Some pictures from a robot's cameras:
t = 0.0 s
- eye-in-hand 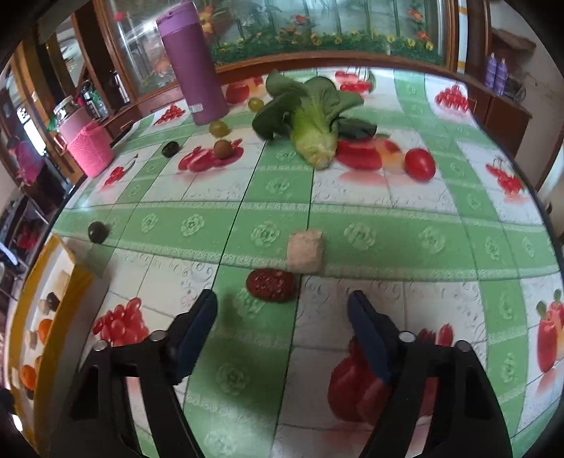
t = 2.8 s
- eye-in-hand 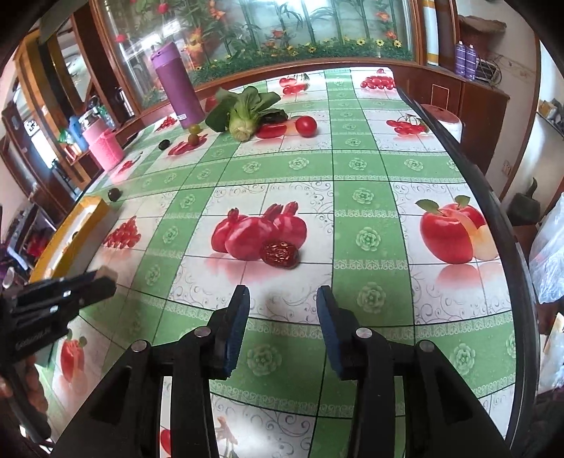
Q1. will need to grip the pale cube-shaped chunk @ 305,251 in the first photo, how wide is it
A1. 2.2cm

